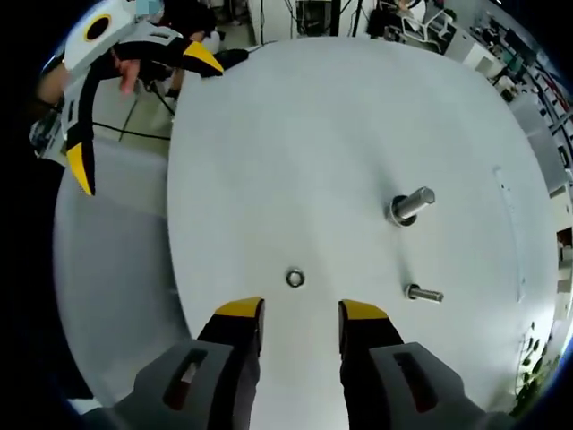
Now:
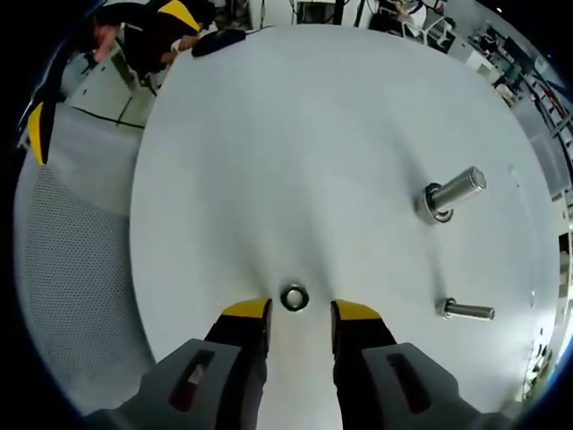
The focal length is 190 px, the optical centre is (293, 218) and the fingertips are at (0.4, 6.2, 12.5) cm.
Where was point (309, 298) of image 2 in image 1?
[305, 278]
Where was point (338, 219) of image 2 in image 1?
[324, 224]
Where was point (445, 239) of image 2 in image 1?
[410, 239]
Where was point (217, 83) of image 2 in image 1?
[228, 106]
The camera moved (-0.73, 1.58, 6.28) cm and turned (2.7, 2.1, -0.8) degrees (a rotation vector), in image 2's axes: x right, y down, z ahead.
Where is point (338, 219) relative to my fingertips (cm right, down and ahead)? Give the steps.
In image 1: (324, 224)
Lens distortion: small
Without the rotation = (324, 224) rotated by (-2.7, -2.1, 0.8) degrees = (317, 233)
Parallax in x = 317 - 338 = -21 px
Pixels from centre = 317 - 293 = 24 px
Depth = (focal length * move right - pixels from centre * move ahead) / parallax = (190 * (-0.73) - 24 * 6.28) / (-21) = (-138.7 - 150.72) / (-21) = -289.42 / (-21) = 13.8 cm
Right of the camera = (x - centre x) * depth / focal length = (338 - 293) * 13.8 / 190 = 3.3 cm
Down from the camera = (y - centre y) * depth / focal length = (219 - 218) * 13.8 / 190 = 0.1 cm
Offset = (right, down, depth) - fingertips = (3.3, 0.1, 13.8) - (0.4, 6.2, 12.5) = (2.9, -6.1, 1.3) cm
Would the fingertips close on that exact spot? no
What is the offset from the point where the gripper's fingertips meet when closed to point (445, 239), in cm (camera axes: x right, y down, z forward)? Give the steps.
In image 1: (410, 239)
Lens distortion: too large to triangulate
Estimated depth ≈ 13.4 cm
Right of the camera ≈ 14.0 cm
Down from the camera ≈ 1.9 cm
Offset = (right, down, depth) - fingertips = (14.0, 1.9, 13.4) - (0.4, 6.2, 12.5) = (13.6, -4.3, 0.9) cm
Would the fingertips close on that exact spot? no
